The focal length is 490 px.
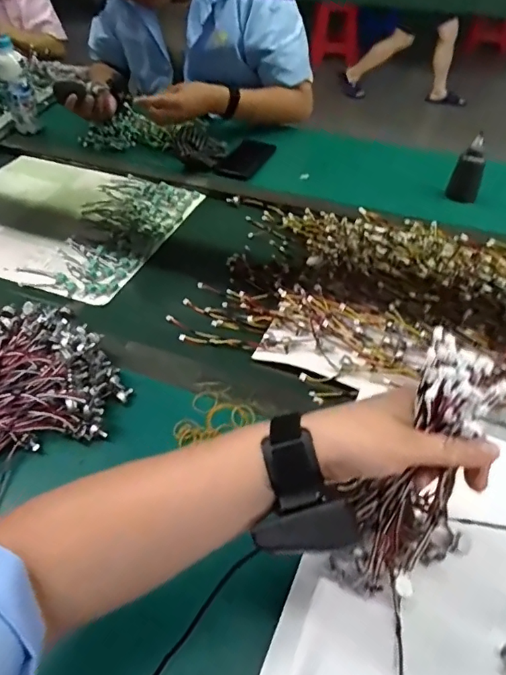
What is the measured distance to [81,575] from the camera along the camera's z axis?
0.342 meters

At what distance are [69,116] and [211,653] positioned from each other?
1057 millimetres

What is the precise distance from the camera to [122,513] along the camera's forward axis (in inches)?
13.63

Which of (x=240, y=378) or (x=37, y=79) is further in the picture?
(x=37, y=79)

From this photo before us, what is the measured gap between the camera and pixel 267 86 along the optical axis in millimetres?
1050

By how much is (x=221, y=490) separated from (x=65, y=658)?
0.794ft

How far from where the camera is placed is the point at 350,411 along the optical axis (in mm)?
360

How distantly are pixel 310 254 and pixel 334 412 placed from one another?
1.581 ft

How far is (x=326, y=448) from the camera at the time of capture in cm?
34.2

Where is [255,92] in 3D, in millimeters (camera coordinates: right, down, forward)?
(5, -533, 1013)

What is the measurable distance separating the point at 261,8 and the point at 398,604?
3.479 ft

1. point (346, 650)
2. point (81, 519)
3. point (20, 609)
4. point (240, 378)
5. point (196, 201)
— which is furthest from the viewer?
point (196, 201)

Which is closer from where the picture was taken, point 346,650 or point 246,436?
point 246,436

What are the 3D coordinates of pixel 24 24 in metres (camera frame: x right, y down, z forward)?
(-0.708, -0.967, 1.419)

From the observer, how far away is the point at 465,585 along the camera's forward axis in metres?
0.461

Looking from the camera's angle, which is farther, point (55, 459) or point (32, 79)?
point (32, 79)

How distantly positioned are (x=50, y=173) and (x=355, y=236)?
0.640 metres

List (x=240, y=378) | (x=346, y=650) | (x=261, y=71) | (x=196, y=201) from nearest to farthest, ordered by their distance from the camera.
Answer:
(x=346, y=650) < (x=240, y=378) < (x=196, y=201) < (x=261, y=71)

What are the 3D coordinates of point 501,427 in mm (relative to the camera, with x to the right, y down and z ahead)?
(271, 96, 548)

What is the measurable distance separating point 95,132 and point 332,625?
1031mm

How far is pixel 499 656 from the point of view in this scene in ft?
1.397

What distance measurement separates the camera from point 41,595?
1.103 feet

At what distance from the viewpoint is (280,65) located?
101.2 cm
